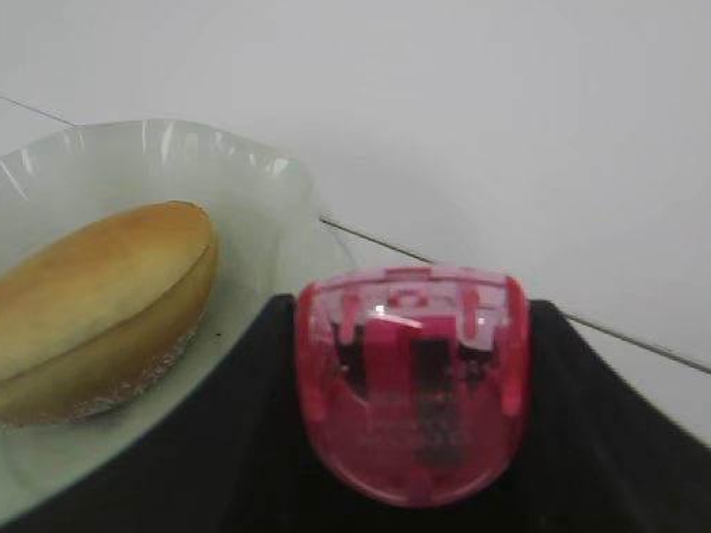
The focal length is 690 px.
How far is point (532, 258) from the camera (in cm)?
31.4
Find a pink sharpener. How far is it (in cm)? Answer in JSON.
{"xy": [412, 354], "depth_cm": 10.2}
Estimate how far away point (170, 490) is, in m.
0.066
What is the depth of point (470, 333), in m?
0.102
